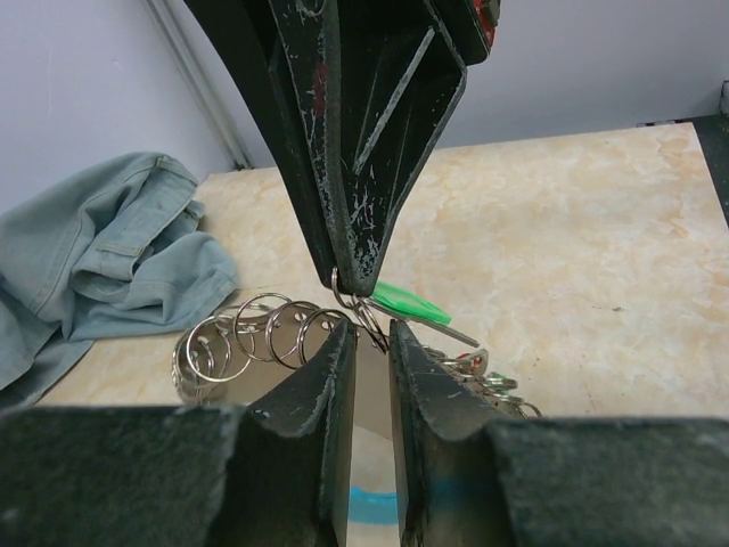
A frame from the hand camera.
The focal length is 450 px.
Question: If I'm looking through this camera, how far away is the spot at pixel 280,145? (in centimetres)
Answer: That's 11.5 centimetres.

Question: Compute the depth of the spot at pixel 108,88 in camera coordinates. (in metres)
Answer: Estimated at 0.608 metres.

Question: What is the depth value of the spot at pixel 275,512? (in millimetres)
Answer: It's 47 millimetres away.

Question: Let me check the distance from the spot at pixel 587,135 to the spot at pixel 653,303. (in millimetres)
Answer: My estimate is 274 millimetres.

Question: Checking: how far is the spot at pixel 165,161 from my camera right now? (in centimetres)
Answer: Depth: 55.8 centimetres.

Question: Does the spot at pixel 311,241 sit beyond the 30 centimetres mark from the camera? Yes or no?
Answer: No

